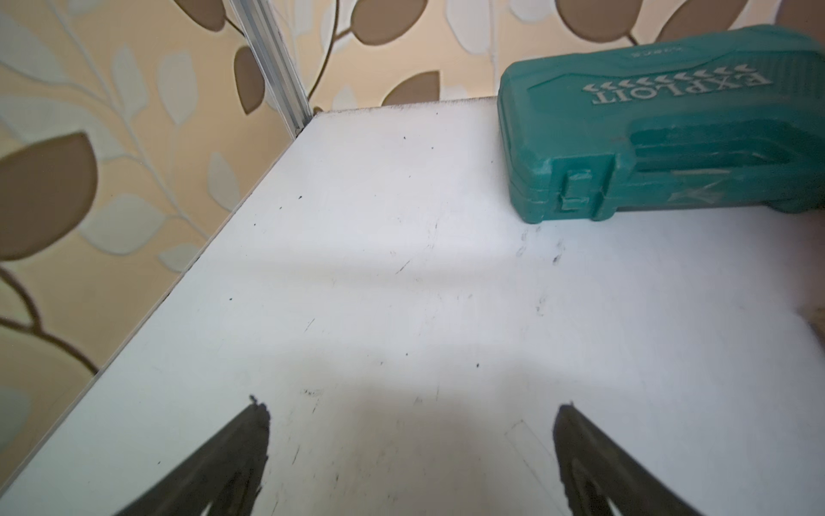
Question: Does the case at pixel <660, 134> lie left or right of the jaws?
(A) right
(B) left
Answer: (A) right

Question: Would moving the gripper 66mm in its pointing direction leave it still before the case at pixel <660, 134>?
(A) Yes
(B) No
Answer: (A) Yes

